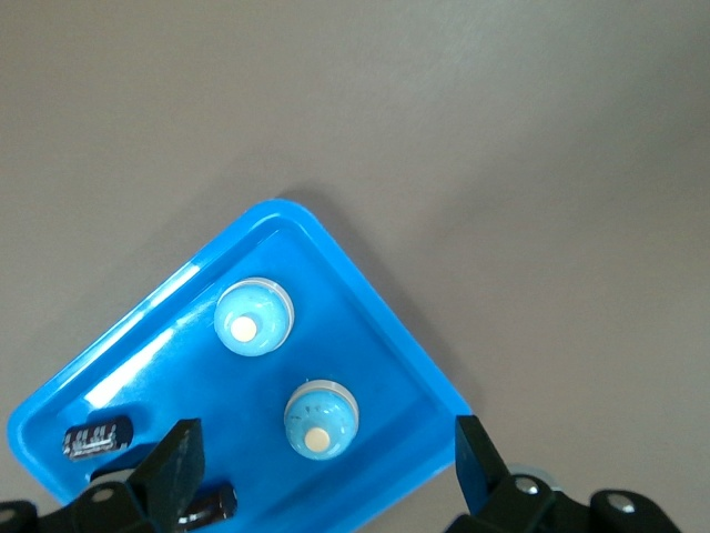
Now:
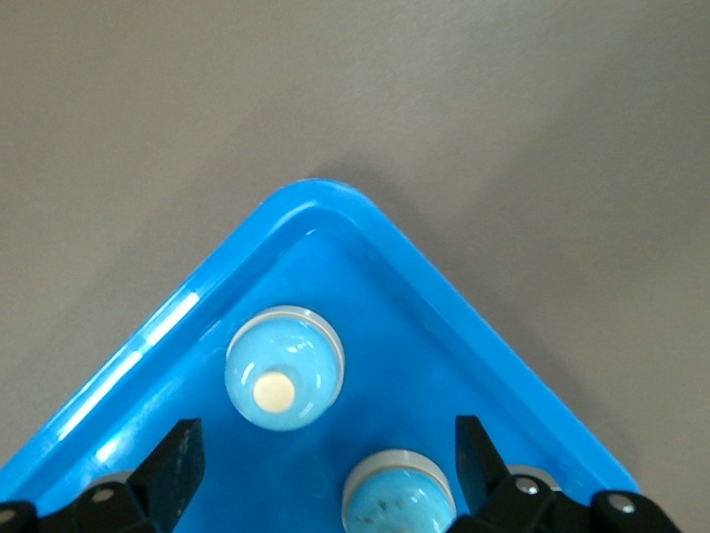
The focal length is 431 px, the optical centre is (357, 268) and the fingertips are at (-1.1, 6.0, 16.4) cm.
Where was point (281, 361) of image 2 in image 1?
[251, 311]
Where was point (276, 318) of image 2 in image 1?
[252, 284]
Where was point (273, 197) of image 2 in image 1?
[254, 207]
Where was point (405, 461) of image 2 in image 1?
[331, 387]
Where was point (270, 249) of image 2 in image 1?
[250, 240]
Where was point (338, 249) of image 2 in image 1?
[296, 243]
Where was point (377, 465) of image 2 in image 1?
[311, 387]
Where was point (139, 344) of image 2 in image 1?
[156, 298]
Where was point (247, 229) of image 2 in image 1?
[236, 227]
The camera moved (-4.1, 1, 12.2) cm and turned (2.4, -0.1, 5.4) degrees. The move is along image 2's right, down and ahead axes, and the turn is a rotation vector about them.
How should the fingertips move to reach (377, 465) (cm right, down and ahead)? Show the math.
Match in image 1: (311, 387)
Lens distortion: small
Without the rotation = (311, 387) rotated by (-2.4, 0.1, -5.4) degrees = (324, 410)
Shift in y = 410 - 465 = -55 px
Pixels from centre = 410 - 268 = 142 px
Depth = (focal length * move down - pixels from centre * move ahead) / shift = (431 * 1 - 142 * 12.2) / (-55) = (431 - 1732.4) / (-55) = -1301.4 / (-55) = 23.7 cm
Right of the camera = (x - centre x) * depth / focal length = (377 - 357) * 23.7 / 431 = 1.1 cm
Down from the camera = (y - centre y) * depth / focal length = (465 - 268) * 23.7 / 431 = 10.8 cm
Offset = (right, down, depth) - fingertips = (1.1, 10.8, 23.7) - (-1.1, 6.0, 16.4) = (2.2, 4.8, 7.3) cm
Between the fingers? no
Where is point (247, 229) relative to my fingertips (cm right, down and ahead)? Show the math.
Match in image 1: (236, 227)
Lens distortion: small
Without the rotation = (236, 227) rotated by (-2.4, 0.1, -5.4) degrees = (235, 257)
Shift in y = 257 - 229 = 28 px
Pixels from centre = 257 - 268 = -11 px
Depth = (focal length * move down - pixels from centre * move ahead) / shift = (431 * 1 - (-11) * 12.2) / 28 = (431 - (-134.2)) / 28 = 565.2 / 28 = 20.2 cm
Right of the camera = (x - centre x) * depth / focal length = (247 - 357) * 20.2 / 431 = -5.2 cm
Down from the camera = (y - centre y) * depth / focal length = (229 - 268) * 20.2 / 431 = -1.8 cm
Offset = (right, down, depth) - fingertips = (-5.2, -1.8, 20.2) - (-1.1, 6.0, 16.4) = (-4.1, -7.8, 3.8) cm
Between the fingers? no
